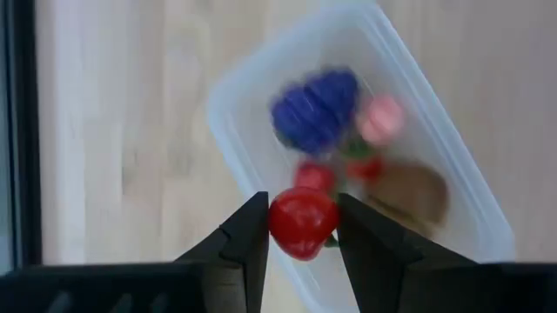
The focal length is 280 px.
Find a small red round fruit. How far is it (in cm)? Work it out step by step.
Pixel: (305, 216)
Edges: (281, 247), (321, 191)
Apparent size = sqrt((321 - 281)^2 + (247 - 191)^2) = 69 px
True size ≈ 2.4 cm
Distance = focal length * true size / apparent size = 280 * 2.4 / 69 = 9.7 cm
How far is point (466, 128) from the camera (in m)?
0.189
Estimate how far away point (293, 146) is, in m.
0.187
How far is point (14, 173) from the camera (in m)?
0.293
